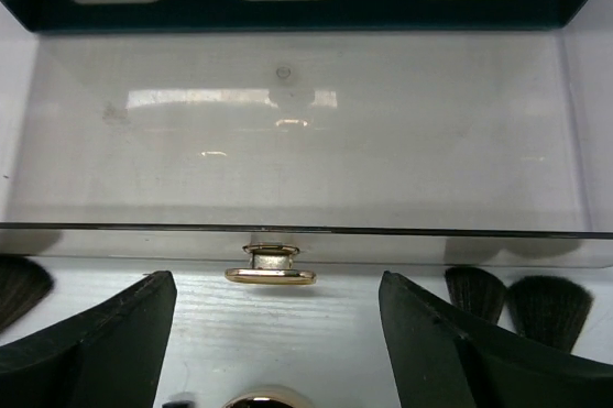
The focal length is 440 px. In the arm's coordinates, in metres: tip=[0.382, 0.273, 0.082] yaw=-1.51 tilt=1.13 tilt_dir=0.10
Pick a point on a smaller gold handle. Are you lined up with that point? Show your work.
Smaller gold handle: pixel (272, 258)
Going straight down, the gripper lands at: (287, 302)
Error right in the picture ≈ -0.004 m
Error up in the picture ≈ 0.014 m
Picture right, in the arm's axes = (cos(yaw), sin(yaw)) = (cos(-1.51), sin(-1.51)) = (0.061, -0.998)
Picture up, in the arm's axes = (-sin(yaw), cos(yaw)) = (0.998, 0.061)
Move = error right × picture right + error up × picture up = -0.004 × (0.061, -0.998) + 0.014 × (0.998, 0.061) = (0.014, 0.005) m
Target = tip + move = (0.382, 0.273) + (0.014, 0.005) = (0.396, 0.278) m
Distance to move = √(0.014² + 0.005²) = 0.015 m
Lined up (within 0.02 m)? 0.015 < 0.02, so yes
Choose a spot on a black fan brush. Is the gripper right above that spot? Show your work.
Black fan brush: pixel (548, 306)
Going straight down, the gripper lands at: (287, 302)
Error right in the picture ≈ 0.128 m
Error up in the picture ≈ -0.004 m
Picture right, in the arm's axes = (cos(yaw), sin(yaw)) = (cos(-1.51), sin(-1.51)) = (0.061, -0.998)
Picture up, in the arm's axes = (-sin(yaw), cos(yaw)) = (0.998, 0.061)
Move = error right × picture right + error up × picture up = 0.128 × (0.061, -0.998) + (-0.004) × (0.998, 0.061) = (0.004, -0.128) m
Target = tip + move = (0.382, 0.273) + (0.004, -0.128) = (0.386, 0.145) m
Distance to move = √(0.004² + (-0.128)²) = 0.128 m
Lined up (within 0.02 m)? 0.128 ≥ 0.02, so no
